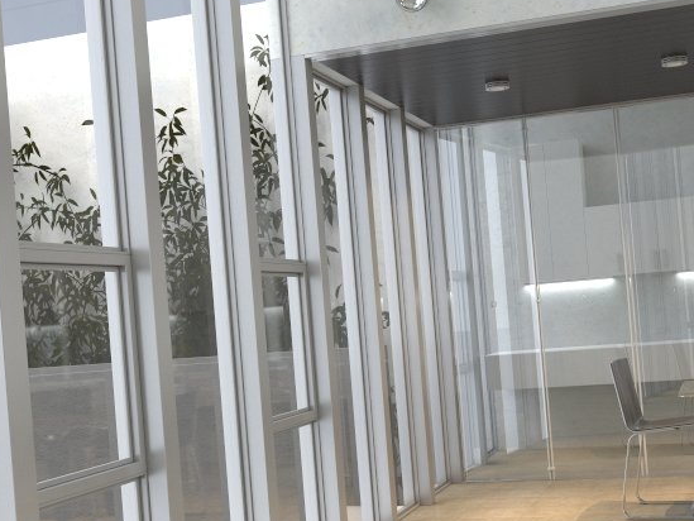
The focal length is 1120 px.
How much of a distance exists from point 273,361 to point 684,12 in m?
2.68

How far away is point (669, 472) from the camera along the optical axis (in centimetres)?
793

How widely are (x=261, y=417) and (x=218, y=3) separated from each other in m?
1.86

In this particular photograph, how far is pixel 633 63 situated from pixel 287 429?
10.2 ft

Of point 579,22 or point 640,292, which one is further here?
point 640,292

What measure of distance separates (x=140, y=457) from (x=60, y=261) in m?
0.83

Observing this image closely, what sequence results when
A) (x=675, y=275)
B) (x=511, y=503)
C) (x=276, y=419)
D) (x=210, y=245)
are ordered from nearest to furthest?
(x=210, y=245), (x=276, y=419), (x=511, y=503), (x=675, y=275)

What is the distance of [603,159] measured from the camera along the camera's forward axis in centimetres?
814

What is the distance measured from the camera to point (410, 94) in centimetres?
717

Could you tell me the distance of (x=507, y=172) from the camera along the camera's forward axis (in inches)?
328

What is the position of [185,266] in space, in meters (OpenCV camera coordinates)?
(-0.67, 0.02, 4.65)

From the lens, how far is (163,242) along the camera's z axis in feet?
14.7

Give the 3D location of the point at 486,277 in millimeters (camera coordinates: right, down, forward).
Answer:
(1043, 129, 8379)

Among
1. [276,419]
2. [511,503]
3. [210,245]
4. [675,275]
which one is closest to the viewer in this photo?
[210,245]

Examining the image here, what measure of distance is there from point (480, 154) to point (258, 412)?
13.1ft

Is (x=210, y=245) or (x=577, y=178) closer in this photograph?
(x=210, y=245)

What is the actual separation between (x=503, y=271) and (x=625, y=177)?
111 centimetres

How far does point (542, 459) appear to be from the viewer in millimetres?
8183

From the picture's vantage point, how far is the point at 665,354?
796 centimetres

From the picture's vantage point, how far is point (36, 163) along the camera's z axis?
3.71m

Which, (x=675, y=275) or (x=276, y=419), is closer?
(x=276, y=419)

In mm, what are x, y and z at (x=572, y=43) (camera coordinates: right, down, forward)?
(1223, -1175, 6113)

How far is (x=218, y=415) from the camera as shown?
4810mm
